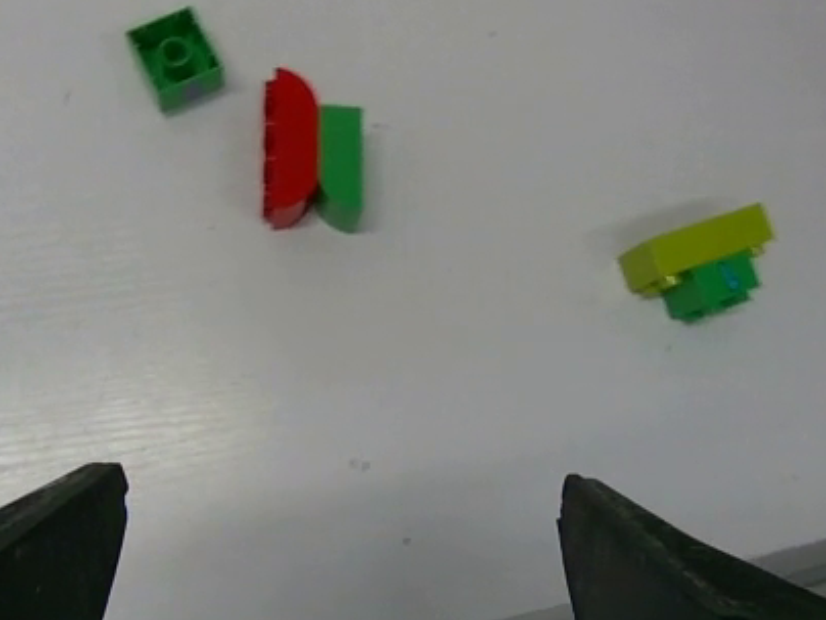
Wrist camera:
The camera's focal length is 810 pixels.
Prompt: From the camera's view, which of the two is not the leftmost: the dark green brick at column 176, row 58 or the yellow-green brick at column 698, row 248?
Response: the yellow-green brick

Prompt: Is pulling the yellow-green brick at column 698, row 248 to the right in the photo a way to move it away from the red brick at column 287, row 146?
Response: yes

